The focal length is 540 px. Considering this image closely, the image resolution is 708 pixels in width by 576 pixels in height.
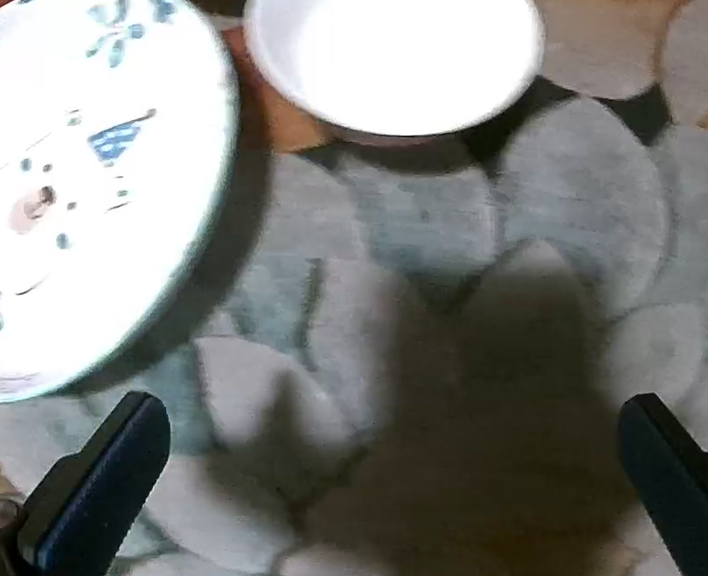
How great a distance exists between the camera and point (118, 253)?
0.194 metres

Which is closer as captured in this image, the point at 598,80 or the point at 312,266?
the point at 312,266

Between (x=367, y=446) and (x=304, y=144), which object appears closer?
(x=367, y=446)

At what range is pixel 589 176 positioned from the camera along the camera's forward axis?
214 mm

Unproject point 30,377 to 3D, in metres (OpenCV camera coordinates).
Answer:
(-0.118, 0.034, 0.168)

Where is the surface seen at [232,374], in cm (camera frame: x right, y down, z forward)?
(-4.5, 3.2, 19.3)

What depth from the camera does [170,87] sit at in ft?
0.686

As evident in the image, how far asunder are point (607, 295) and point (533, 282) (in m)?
0.033

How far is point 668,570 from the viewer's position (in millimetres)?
172

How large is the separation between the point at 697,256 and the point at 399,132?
0.490ft

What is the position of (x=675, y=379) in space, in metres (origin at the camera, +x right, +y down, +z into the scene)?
(0.131, 0.040, 0.192)

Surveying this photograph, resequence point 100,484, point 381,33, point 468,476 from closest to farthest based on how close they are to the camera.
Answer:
point 100,484
point 468,476
point 381,33

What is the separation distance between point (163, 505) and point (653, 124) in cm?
27.0

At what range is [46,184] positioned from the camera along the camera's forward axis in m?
0.201

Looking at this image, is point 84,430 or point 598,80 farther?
point 598,80

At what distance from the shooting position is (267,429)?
0.617 feet

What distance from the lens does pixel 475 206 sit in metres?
0.210

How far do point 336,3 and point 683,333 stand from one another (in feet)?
0.664

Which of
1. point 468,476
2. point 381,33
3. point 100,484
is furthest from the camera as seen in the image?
point 381,33

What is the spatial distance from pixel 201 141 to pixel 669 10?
267 mm

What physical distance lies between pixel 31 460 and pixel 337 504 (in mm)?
124

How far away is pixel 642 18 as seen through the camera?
0.789ft

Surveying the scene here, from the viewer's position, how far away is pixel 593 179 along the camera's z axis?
8.43 inches
